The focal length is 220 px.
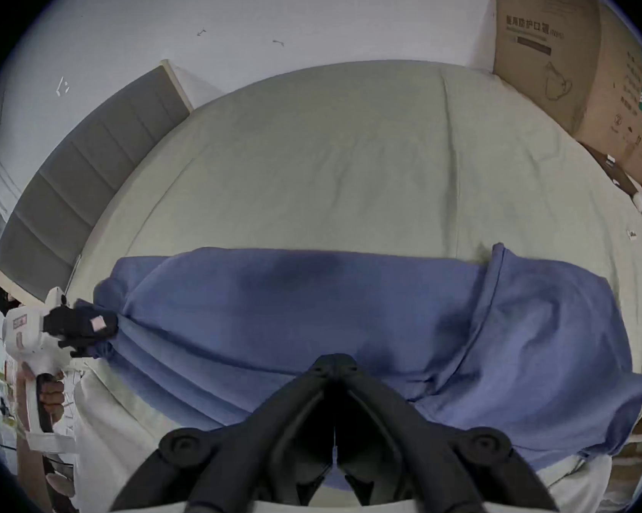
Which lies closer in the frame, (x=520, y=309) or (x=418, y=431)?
(x=418, y=431)

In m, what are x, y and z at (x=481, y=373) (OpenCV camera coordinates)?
(0.105, 0.076, 0.102)

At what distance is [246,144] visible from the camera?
1.157 ft

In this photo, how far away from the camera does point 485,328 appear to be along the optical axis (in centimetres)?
11.7

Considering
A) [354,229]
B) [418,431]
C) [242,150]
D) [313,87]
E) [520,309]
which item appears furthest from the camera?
[313,87]

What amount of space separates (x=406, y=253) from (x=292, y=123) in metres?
0.33

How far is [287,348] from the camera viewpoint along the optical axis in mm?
151

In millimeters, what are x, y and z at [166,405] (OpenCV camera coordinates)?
(-149, 137, 138)

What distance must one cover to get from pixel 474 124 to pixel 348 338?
0.38 metres

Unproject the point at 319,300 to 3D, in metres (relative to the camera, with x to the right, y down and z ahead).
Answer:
(-0.001, 0.034, 0.167)

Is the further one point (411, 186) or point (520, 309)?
point (411, 186)

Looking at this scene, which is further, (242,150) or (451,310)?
(242,150)

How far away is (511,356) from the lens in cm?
9.9

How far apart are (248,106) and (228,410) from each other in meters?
0.70

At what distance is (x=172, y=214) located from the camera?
29.7cm

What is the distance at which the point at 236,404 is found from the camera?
0.429 ft

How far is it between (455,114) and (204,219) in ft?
1.43

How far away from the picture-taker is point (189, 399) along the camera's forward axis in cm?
14.0

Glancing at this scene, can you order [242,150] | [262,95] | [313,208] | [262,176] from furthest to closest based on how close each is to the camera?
[262,95] > [242,150] > [262,176] > [313,208]

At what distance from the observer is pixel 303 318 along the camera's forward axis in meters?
0.16

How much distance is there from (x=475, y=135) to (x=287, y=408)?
0.39 metres

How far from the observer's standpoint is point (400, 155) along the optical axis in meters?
0.24

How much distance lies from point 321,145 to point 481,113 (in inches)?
12.62
